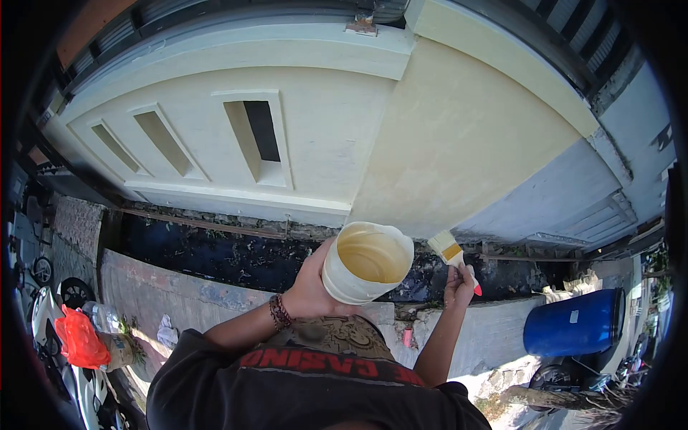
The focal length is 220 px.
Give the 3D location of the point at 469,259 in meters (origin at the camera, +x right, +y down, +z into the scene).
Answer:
(1.150, 0.388, 1.794)

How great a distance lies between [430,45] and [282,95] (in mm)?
380

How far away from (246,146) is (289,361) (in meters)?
0.777

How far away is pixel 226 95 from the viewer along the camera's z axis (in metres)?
0.465

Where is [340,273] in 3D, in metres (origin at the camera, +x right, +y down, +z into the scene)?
(-0.006, 0.057, 0.221)

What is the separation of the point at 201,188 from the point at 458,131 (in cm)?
118.0

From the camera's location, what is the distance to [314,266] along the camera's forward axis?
286mm

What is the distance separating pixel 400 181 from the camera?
83.8 centimetres

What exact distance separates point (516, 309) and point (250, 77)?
85.11 inches

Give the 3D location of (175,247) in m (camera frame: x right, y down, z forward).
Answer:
(-1.430, 0.252, 1.434)

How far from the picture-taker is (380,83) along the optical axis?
16.96 inches

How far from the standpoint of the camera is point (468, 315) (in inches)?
51.72

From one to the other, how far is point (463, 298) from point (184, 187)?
135.9 centimetres

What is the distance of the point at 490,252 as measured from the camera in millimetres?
1600

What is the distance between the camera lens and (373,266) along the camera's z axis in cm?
32.1

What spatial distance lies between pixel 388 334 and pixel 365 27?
1.472 meters

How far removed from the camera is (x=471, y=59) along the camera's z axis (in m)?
0.303

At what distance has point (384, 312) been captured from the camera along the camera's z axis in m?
1.296
